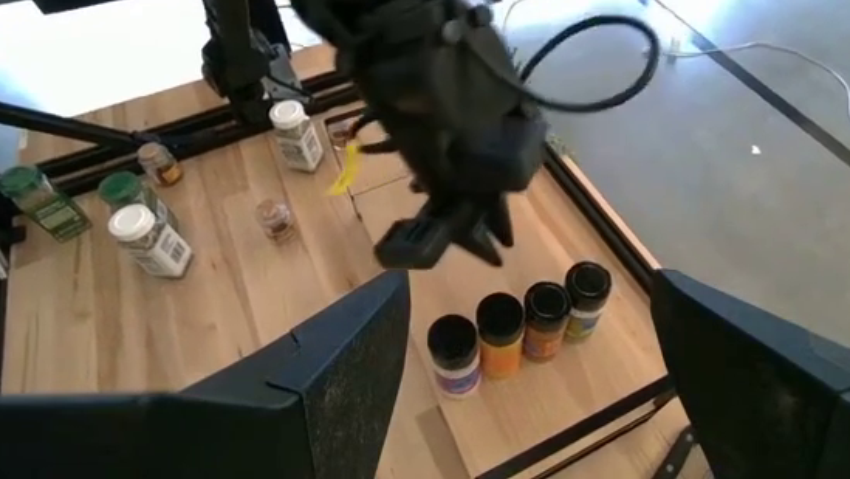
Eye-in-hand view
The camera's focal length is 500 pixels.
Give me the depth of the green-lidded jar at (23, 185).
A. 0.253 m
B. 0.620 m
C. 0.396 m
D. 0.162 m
B. 0.620 m
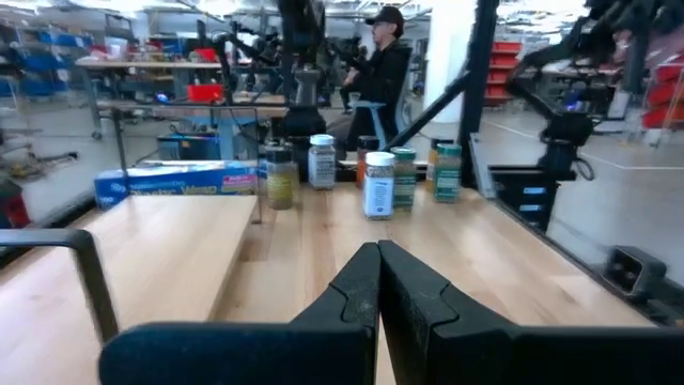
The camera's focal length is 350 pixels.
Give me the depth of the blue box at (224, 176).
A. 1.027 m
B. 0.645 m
B. 0.645 m
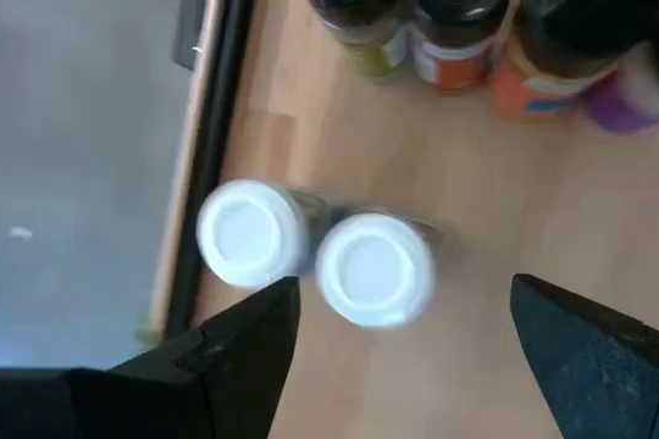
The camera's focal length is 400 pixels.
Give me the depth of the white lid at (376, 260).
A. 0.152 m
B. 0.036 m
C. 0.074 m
A. 0.152 m
